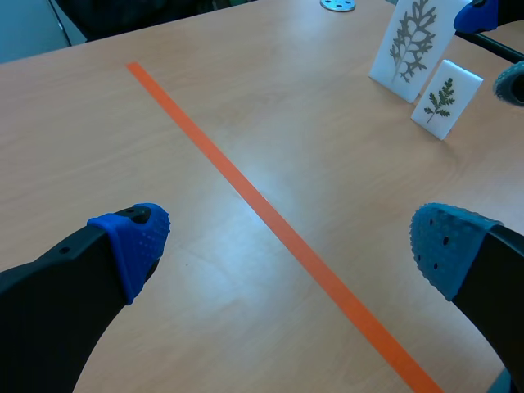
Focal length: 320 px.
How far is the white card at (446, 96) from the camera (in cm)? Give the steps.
Real span ≈ 8.8 cm
Edges: (426, 130), (464, 69)
Span in the image = sqrt((464 - 426)^2 + (130 - 69)^2) = 72 px
Depth = focal length * real span / span in the image = 320 * 8.8 / 72 = 39.1 cm
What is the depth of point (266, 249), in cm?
32.0
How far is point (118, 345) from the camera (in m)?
0.260
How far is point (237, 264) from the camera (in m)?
0.308
